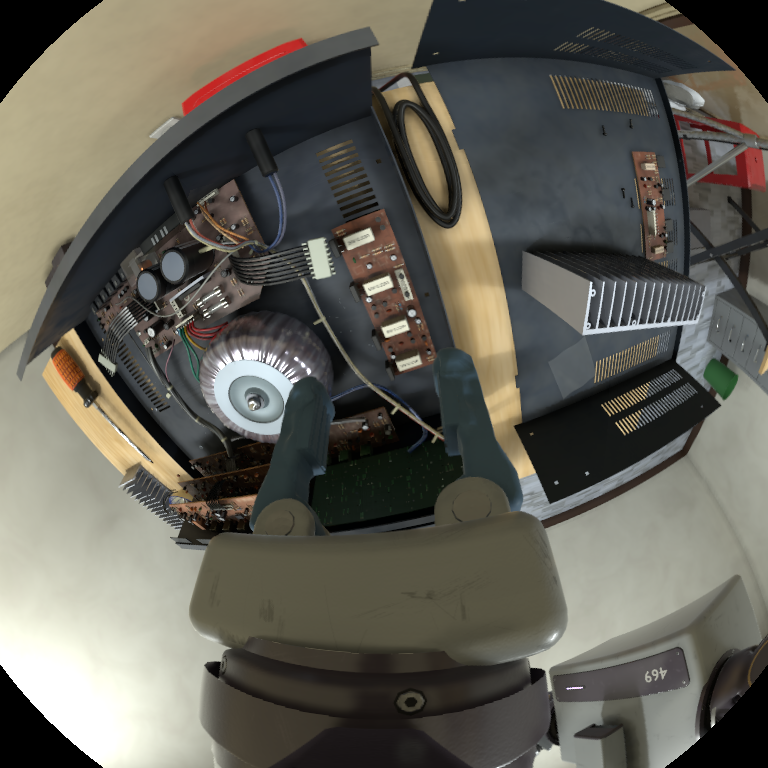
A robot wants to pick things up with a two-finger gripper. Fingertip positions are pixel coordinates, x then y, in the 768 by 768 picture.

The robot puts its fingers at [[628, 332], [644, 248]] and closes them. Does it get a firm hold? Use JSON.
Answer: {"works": true}

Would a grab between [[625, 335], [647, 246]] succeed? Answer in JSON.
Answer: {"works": true}

